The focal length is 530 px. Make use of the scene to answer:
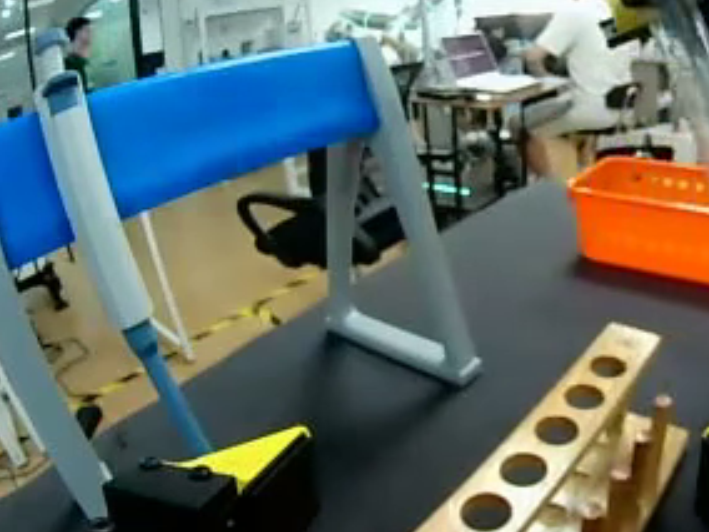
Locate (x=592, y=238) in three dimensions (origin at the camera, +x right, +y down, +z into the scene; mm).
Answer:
(265, -30, 551)

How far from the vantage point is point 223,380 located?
0.478m

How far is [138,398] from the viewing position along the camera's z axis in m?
1.817

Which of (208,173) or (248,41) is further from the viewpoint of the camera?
(248,41)

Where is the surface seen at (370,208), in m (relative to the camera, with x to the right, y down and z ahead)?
(0.046, -0.167, 1.553)

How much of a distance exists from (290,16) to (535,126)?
328.8cm

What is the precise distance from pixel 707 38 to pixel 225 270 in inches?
106.23

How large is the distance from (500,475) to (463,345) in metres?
0.196

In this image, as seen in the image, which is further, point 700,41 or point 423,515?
point 423,515

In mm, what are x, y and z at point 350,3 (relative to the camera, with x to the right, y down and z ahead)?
(-168, -2703, 5094)

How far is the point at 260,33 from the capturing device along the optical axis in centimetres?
459.0

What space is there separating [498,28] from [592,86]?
11.441 ft

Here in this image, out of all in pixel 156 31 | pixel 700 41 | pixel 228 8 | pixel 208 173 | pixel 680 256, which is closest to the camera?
pixel 700 41

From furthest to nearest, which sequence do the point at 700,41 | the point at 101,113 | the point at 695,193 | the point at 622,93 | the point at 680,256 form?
1. the point at 622,93
2. the point at 695,193
3. the point at 680,256
4. the point at 101,113
5. the point at 700,41

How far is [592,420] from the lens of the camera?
0.778 ft

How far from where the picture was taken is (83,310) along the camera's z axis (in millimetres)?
2574

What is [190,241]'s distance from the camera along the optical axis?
320.0 centimetres

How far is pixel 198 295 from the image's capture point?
8.191 ft

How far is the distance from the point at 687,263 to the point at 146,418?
55.5cm

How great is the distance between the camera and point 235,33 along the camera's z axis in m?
4.456

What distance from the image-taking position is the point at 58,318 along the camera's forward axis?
8.342ft

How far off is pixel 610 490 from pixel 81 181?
0.289 metres

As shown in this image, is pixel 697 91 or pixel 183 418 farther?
pixel 183 418
